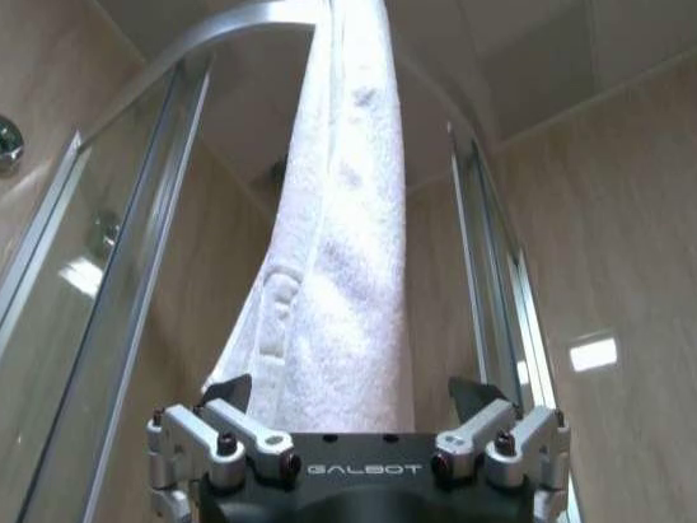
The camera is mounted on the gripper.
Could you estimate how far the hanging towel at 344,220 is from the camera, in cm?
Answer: about 42.1 centimetres
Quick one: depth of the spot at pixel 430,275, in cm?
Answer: about 137.6 centimetres
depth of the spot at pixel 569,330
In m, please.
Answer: about 1.086 metres
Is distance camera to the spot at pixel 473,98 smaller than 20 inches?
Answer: no
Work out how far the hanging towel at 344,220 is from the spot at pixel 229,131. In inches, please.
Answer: about 42.2 inches
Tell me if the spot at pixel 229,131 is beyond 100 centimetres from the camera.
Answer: yes
